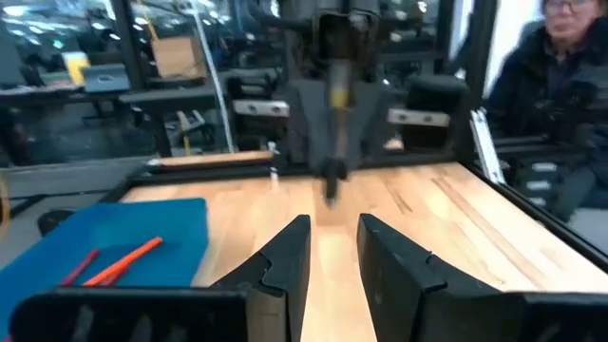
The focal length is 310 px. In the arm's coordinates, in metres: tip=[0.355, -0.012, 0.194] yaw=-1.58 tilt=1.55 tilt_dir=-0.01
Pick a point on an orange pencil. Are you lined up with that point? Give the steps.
Orange pencil: pixel (134, 256)
Spot straight below the gripper: below the picture
Error right in the picture ~ -0.261 m
Error up in the picture ~ 0.259 m
Picture right, in the arm's axes = (cos(yaw), sin(yaw)) = (cos(-1.58), sin(-1.58)) = (-0.009, -1.000)
Picture up, in the arm's axes = (-sin(yaw), cos(yaw)) = (1.000, -0.009)
Move = error right * picture right + error up * picture up = -0.261 * (-0.009, -1.000) + 0.259 * (1.000, -0.009) = (0.261, 0.259) m
New position = tip + move = (0.355, -0.012) + (0.261, 0.259) = (0.616, 0.247) m
Distance to move = sqrt(0.261**2 + 0.259**2) = 0.368 m
Lined up (within 0.02 m)? 0.368 >= 0.02, so no
